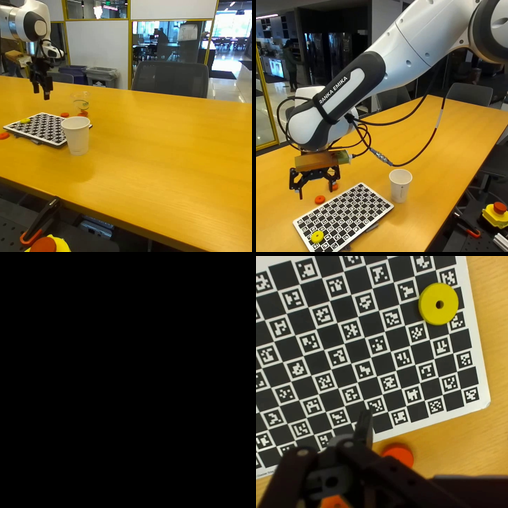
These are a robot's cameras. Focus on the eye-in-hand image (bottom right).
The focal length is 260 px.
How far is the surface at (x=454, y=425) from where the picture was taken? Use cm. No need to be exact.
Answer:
28
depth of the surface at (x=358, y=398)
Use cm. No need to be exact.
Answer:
26
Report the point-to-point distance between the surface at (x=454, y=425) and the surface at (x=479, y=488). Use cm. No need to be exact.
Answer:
20
